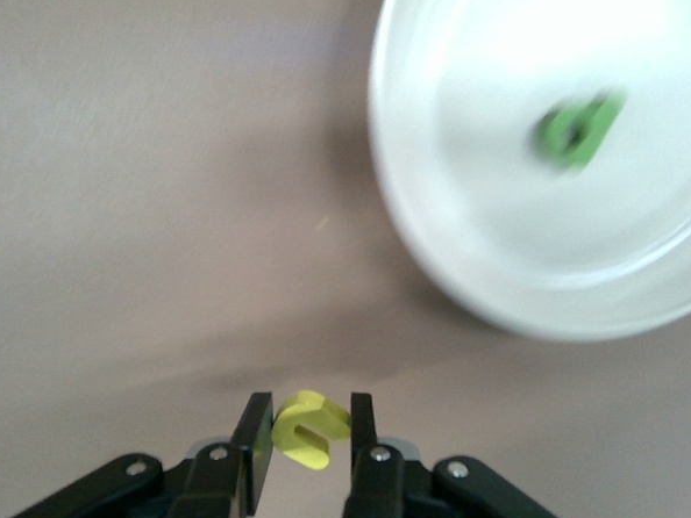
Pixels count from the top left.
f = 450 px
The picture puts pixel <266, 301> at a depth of 20.0 cm.
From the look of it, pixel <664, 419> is 24.4 cm from the camera.
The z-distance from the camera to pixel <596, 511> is 25.7 cm.
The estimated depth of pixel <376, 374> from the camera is 21.6 cm.
